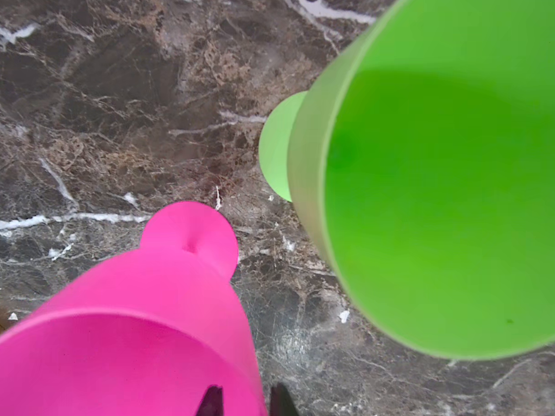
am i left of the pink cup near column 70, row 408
no

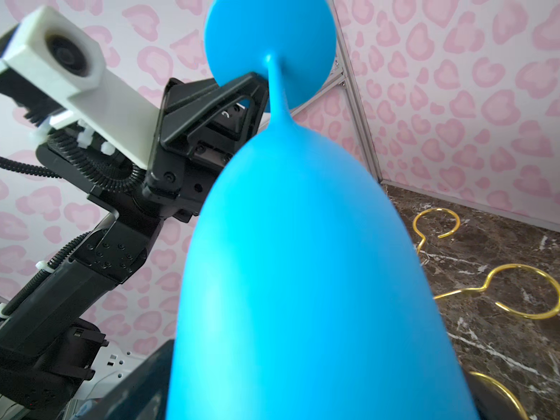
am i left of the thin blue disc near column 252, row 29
no

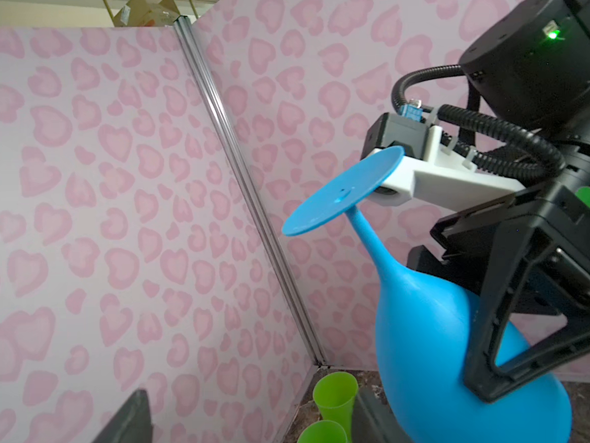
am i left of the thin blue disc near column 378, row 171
yes

